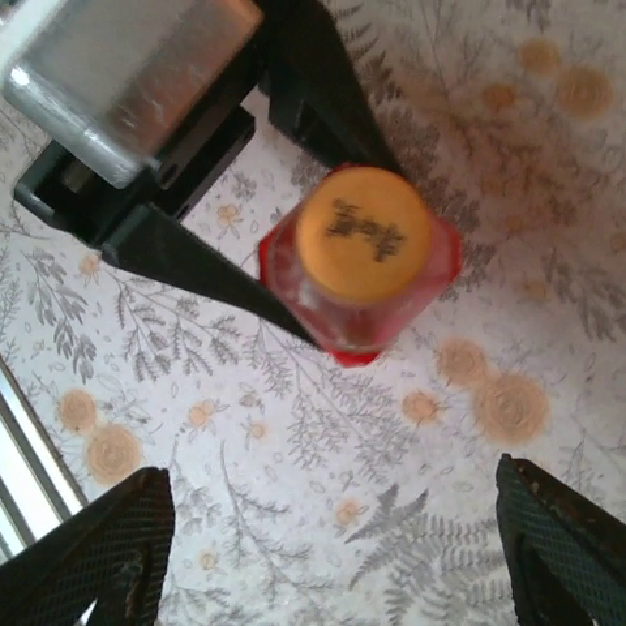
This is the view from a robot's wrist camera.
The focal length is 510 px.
### Relative move from jaws to the floral cloth at pixel (570, 129) (centimeters)? Round it.
For the jaws to reach the floral cloth at pixel (570, 129), they need to travel 16 centimeters right, 3 centimeters up and 29 centimeters forward.

### How should the TCP move, along its own three axes, to reach the red bottle at pixel (357, 260) (centimeters)? Round it.
Reaching the red bottle at pixel (357, 260) means the fingers travel 0 centimeters right, 3 centimeters up and 3 centimeters forward.

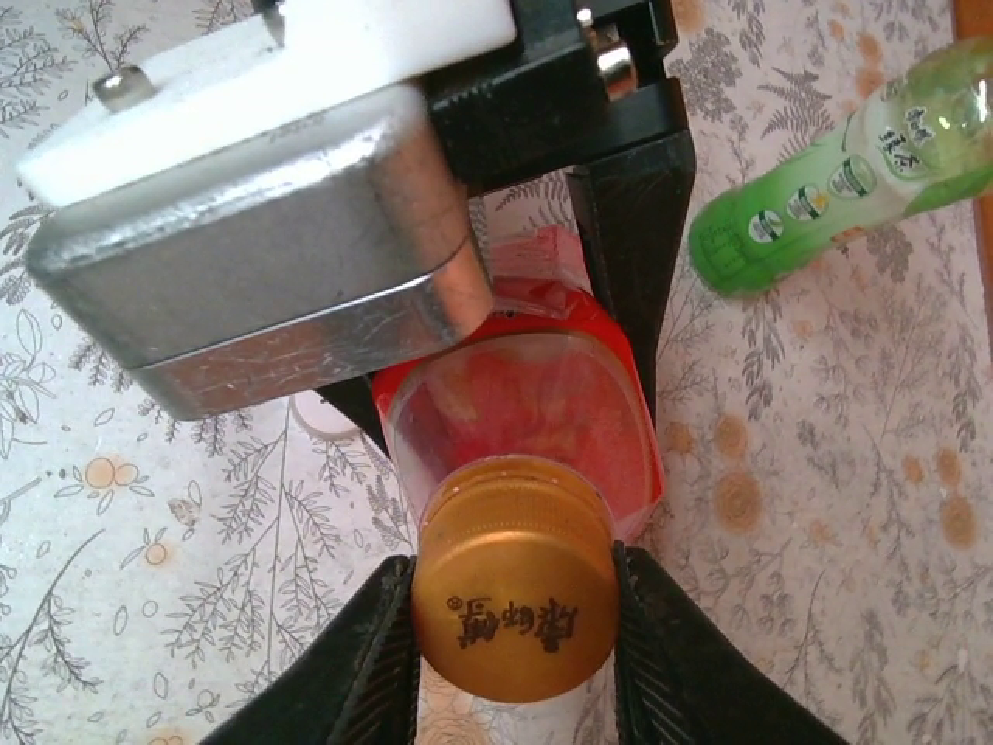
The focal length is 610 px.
### Relative move from jaws to the green bottle at pixel (911, 154) (centimeters)? Round it.
For the jaws to reach the green bottle at pixel (911, 154), they need to travel 18 centimeters right, 4 centimeters up and 20 centimeters forward.

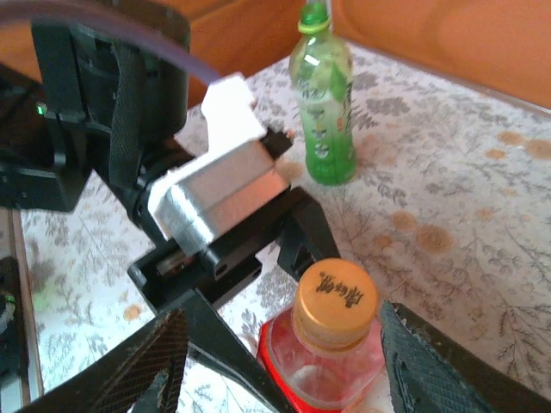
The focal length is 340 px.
### Relative move from jaws to the green bottle at pixel (320, 64) (centimeters)? Round it.
For the jaws to reach the green bottle at pixel (320, 64), they need to travel 4 centimeters right, 5 centimeters up and 29 centimeters forward.

